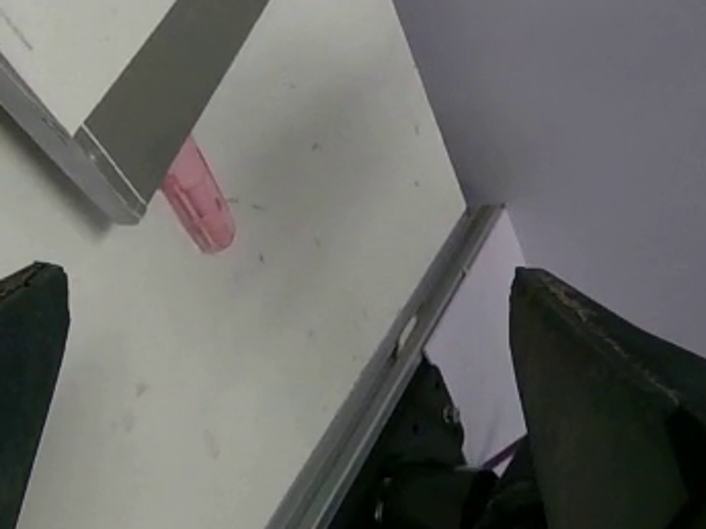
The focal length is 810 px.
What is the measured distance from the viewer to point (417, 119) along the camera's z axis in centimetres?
56.8

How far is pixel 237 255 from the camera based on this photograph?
39.8 centimetres

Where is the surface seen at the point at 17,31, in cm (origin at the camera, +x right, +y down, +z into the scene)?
(-11.5, -7.9, 26.4)

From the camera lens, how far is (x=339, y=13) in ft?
1.608

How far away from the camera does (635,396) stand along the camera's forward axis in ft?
0.305

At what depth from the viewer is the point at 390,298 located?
524mm

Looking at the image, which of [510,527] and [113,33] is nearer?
[113,33]

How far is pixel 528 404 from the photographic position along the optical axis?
140 mm

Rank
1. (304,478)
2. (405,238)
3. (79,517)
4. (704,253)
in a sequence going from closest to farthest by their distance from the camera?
(79,517), (304,478), (405,238), (704,253)

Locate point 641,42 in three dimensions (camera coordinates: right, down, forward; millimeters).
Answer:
(197, -153, 548)

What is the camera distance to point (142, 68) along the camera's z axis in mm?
313

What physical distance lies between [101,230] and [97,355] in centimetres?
5.1

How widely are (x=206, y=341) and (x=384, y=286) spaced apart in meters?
0.167

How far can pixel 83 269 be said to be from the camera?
31.9 cm

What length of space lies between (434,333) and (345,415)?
0.364 feet

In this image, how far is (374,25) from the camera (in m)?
0.527

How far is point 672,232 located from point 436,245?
191 millimetres

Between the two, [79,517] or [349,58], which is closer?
[79,517]

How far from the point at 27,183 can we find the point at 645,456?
26.5cm

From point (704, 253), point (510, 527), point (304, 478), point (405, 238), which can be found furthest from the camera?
point (704, 253)

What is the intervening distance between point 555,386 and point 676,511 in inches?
1.54

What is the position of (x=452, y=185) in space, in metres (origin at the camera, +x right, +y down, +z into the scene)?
(0.075, -0.060, 0.611)
